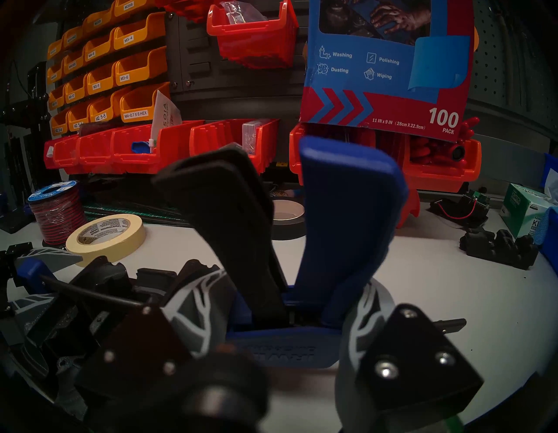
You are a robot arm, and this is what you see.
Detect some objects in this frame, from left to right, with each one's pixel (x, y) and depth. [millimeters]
1. beige masking tape roll: [115, 237], 313 mm
2. orange plastic bin: [141, 66], 392 mm
3. orange plastic bin: [153, 27], 324 mm
4. red plastic bin: [172, 146], 327 mm
5. red plastic bin: [213, 136], 325 mm
6. black plastic part: [220, 192], 57 mm
7. red plastic bin: [270, 44], 245 mm
8. red plastic bin: [366, 137], 250 mm
9. blue and red box: [404, 66], 181 mm
10. black plastic part: [433, 383], 44 mm
11. black plastic part: [448, 209], 357 mm

